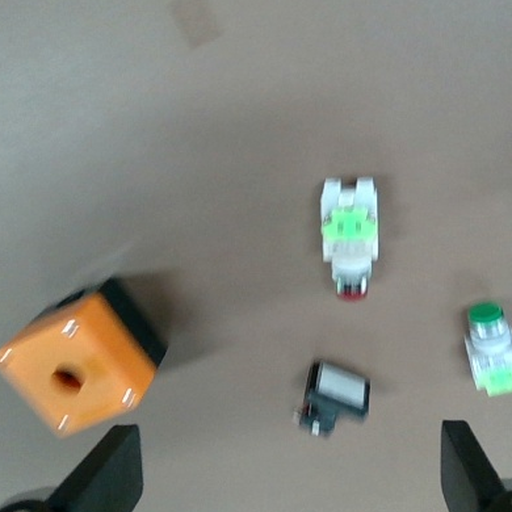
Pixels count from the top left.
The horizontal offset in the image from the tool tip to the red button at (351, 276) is 0.03 meters to the right.
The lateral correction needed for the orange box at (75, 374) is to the left.
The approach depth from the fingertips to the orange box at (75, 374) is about 0.19 meters.
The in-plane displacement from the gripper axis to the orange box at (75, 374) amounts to 0.17 meters to the left and 0.05 meters down.
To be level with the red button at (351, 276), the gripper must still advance 0.19 meters.
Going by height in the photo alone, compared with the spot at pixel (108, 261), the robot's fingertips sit lower.
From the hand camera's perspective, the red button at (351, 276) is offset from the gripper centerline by 0.02 meters up.
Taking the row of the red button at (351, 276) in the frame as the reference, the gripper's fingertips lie below it.
